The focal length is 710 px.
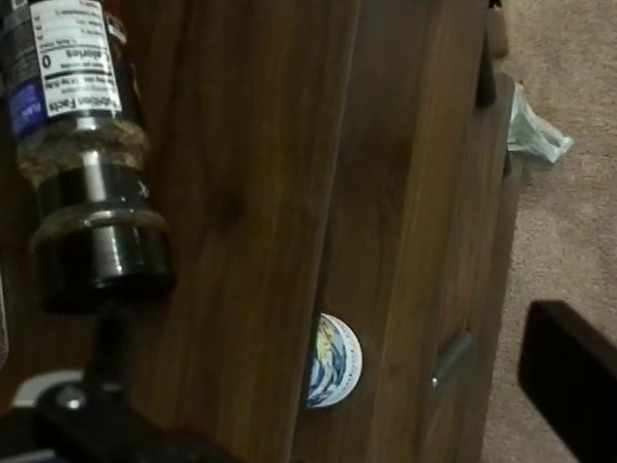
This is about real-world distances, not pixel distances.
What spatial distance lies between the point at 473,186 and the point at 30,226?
744 millimetres

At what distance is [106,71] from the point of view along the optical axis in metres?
0.26

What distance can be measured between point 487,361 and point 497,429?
0.12 meters

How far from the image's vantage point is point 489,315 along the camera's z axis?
126.3 cm

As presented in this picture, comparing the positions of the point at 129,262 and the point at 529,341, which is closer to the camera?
the point at 529,341

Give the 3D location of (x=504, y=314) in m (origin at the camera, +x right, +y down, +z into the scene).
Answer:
(0.336, 0.147, 1.310)

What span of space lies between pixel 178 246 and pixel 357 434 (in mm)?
361

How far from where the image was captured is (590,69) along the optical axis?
1350 millimetres

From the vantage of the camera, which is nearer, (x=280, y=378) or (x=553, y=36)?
(x=280, y=378)

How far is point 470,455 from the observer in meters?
1.23

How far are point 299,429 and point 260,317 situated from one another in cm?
4.4

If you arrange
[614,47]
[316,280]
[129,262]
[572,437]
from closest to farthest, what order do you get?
[572,437] < [129,262] < [316,280] < [614,47]

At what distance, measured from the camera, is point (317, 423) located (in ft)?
1.99

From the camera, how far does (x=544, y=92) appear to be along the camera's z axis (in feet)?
4.48

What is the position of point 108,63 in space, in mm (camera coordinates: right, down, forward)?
(-76, -64, 266)

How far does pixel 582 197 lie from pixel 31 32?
3.907 ft

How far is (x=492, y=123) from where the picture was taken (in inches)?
38.81

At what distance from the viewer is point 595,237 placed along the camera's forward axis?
4.231 feet

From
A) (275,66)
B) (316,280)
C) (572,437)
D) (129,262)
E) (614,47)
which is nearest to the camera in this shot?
(572,437)

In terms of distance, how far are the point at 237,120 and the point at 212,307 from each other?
75mm

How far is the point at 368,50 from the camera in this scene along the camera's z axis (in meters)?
0.66

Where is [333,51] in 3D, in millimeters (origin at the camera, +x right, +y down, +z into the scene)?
(9, -68, 280)
